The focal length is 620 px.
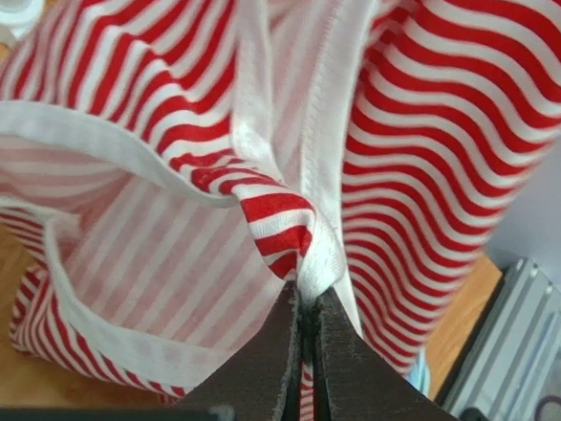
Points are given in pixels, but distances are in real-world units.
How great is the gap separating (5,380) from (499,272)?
1.738ft

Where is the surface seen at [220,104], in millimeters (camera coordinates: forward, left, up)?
(168, 16, 28)

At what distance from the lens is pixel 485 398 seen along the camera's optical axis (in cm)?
63.5

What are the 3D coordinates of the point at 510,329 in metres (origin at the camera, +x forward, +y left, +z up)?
(0.686, -0.261, -0.135)

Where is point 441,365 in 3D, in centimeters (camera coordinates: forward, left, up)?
(62.5, -16.5, -15.8)

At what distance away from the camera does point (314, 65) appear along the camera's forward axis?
157 mm

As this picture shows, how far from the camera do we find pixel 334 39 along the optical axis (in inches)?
6.06

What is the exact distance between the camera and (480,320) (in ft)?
2.27

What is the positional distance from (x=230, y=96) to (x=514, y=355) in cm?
61.0

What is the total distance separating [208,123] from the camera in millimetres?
168

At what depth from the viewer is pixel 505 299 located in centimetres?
70.3

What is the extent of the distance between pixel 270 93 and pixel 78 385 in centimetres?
35.8

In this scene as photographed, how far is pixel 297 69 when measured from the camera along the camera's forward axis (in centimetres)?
15.9

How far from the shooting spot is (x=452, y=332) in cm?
64.7

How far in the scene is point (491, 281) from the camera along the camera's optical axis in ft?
2.31
